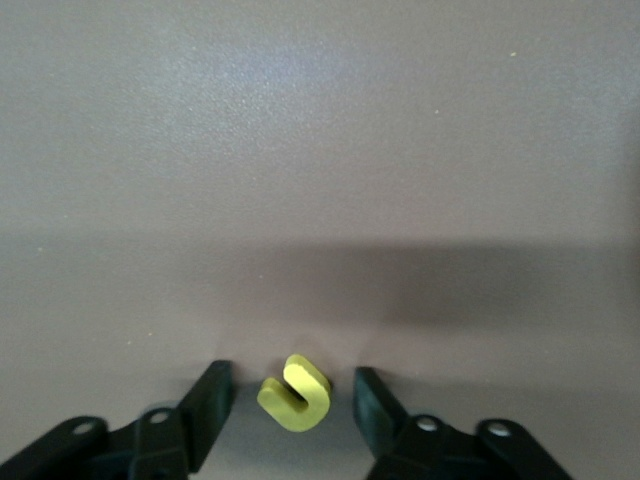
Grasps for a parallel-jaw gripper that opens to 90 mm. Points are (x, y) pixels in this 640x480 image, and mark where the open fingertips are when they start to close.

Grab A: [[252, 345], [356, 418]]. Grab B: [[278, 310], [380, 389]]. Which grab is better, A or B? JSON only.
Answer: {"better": "A", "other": "misses"}

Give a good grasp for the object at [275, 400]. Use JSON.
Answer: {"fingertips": [[255, 351], [342, 430]]}

